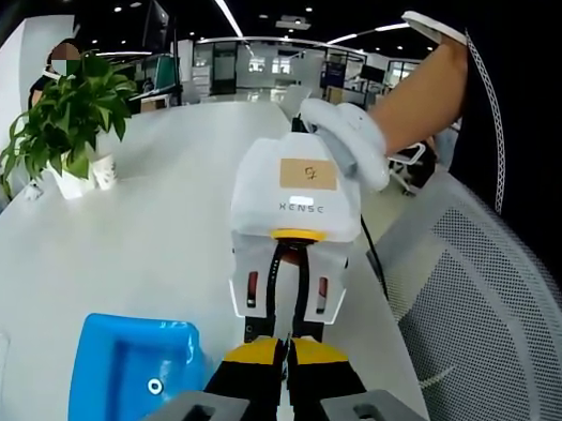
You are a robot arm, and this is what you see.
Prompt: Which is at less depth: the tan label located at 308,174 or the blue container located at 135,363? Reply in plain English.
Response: The closer one is the tan label.

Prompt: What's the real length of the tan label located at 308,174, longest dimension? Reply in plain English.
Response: Best guess, 2.5cm.

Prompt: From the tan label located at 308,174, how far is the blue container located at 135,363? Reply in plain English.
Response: Roughly 23.4cm.

